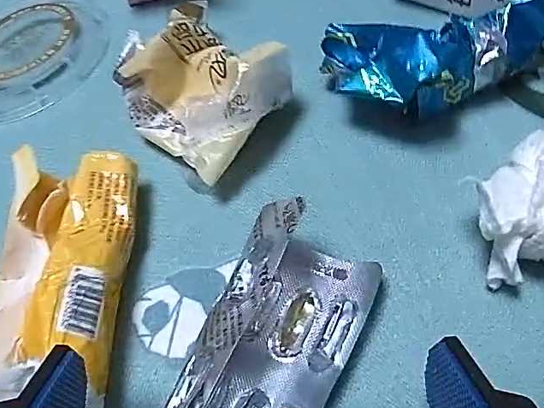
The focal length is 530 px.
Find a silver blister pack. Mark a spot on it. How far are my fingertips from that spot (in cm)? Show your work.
Where the fingertips would meet: pixel (254, 344), depth: about 13.1 cm
Silver blister pack: pixel (274, 361), depth: about 14.3 cm
Forward = object depth - fingertip depth = 14.3 - 13.1 = 1.2 cm
Right of the fingertips: about 0.5 cm
Down from the fingertips: about 0.8 cm
Straight-line distance = sqrt(forward^2 + right^2 + down^2) = sqrt(1.2^2 + 0.5^2 + 0.8^2) = 1.5 cm
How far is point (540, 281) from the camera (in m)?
0.148
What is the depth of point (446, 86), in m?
0.166
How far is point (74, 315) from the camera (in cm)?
13.4
